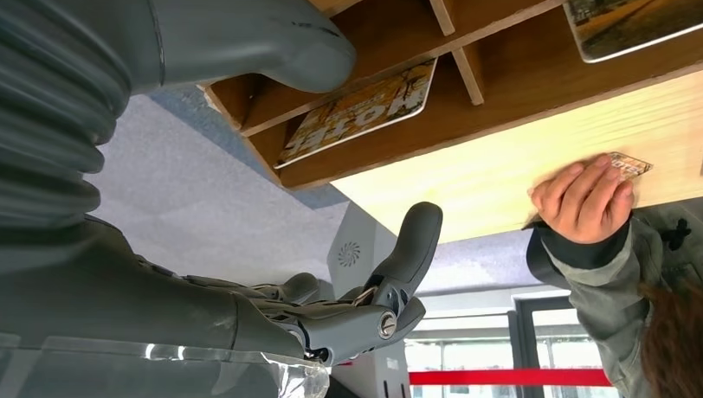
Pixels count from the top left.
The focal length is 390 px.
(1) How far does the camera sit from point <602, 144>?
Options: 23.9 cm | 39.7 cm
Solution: 39.7 cm
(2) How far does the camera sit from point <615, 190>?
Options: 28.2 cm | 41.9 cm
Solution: 41.9 cm
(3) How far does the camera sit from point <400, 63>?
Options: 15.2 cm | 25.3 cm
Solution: 15.2 cm
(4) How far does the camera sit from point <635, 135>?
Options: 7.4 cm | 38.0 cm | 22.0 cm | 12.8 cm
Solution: 38.0 cm
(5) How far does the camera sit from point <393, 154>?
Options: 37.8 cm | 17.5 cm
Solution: 17.5 cm
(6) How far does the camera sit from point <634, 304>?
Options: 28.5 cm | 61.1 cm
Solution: 61.1 cm
